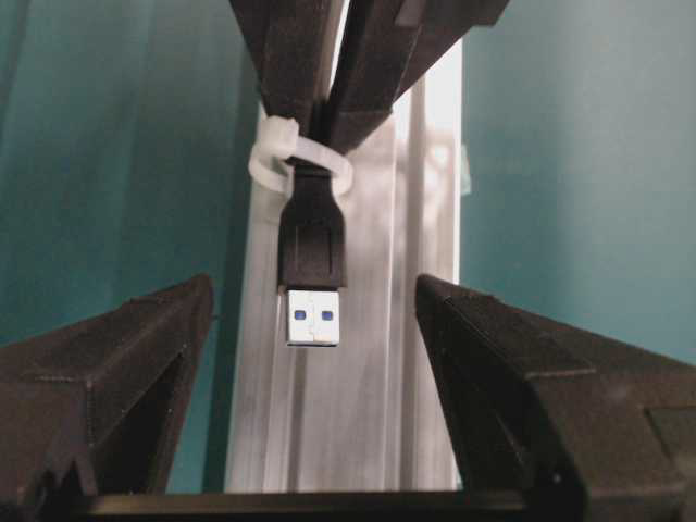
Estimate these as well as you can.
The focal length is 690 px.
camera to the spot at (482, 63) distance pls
Looks like 22.9 cm.
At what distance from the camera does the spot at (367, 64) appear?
13.1 cm from the camera.
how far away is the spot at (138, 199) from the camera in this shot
About 21.5 cm from the camera.
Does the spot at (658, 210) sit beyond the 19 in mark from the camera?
no
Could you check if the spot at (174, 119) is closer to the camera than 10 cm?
no
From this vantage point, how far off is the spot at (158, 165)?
I'd estimate 21.8 cm.
